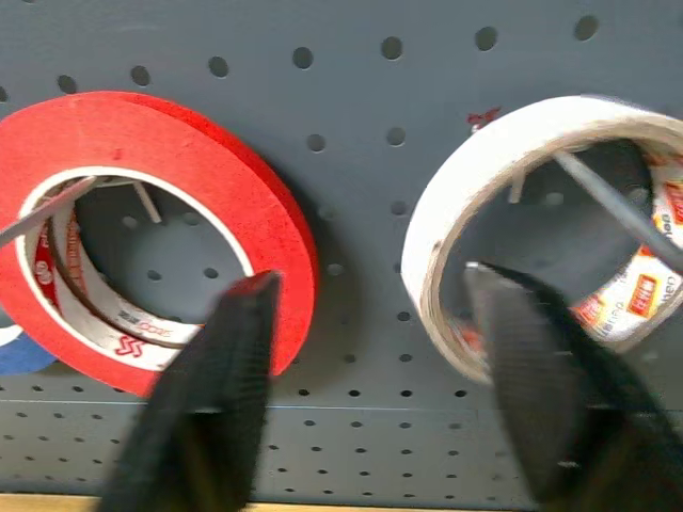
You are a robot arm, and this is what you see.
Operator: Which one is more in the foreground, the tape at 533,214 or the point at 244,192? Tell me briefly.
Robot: The point at 244,192 is closest.
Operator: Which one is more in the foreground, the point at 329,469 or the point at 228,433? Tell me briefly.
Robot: The point at 228,433 is closest.
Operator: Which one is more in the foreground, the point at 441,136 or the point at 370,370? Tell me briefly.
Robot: The point at 441,136 is closest.
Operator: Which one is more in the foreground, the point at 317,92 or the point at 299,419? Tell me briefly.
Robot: The point at 317,92 is closest.
